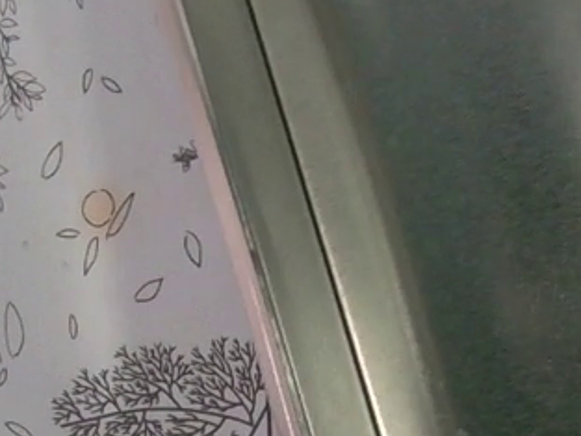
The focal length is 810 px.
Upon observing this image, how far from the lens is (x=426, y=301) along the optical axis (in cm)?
14.4

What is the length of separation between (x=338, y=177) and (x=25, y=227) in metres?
0.065

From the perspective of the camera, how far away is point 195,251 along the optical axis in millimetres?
152

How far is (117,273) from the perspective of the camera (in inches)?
6.14

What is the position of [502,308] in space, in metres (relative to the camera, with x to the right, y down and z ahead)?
(0.035, 0.015, 0.140)

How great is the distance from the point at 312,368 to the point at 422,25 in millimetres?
65

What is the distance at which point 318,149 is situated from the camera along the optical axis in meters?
0.150

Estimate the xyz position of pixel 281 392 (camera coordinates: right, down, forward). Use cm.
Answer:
(-0.2, 3.2, 14.8)

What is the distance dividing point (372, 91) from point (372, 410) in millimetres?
57

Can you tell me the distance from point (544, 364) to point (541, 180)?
0.031m

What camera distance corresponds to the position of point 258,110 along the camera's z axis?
0.503ft

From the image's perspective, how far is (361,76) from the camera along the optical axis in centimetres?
14.8

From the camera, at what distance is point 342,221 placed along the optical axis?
0.148 m

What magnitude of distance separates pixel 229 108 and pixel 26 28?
0.048 meters

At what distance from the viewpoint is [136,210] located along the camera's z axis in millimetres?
155

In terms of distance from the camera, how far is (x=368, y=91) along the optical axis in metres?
0.148

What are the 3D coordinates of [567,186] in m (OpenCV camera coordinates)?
(0.045, -0.005, 0.138)

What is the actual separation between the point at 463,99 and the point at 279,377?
0.195ft
